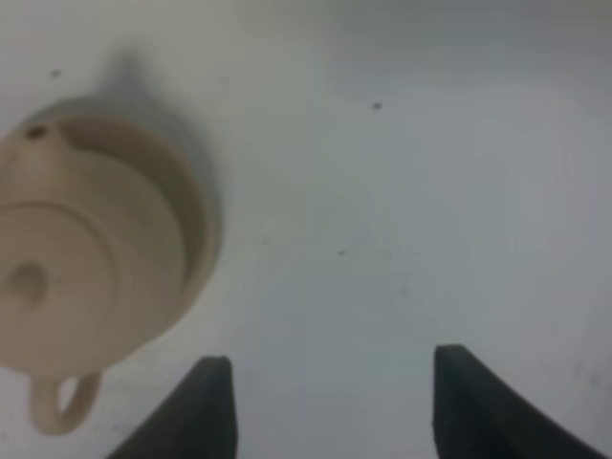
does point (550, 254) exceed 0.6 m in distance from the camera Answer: No
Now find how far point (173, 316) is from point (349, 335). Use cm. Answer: 8.5 cm
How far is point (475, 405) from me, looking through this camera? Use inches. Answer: 3.6 in
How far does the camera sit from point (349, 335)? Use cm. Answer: 28.5 cm
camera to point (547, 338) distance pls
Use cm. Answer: 28.9 cm
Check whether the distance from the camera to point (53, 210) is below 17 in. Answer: Yes
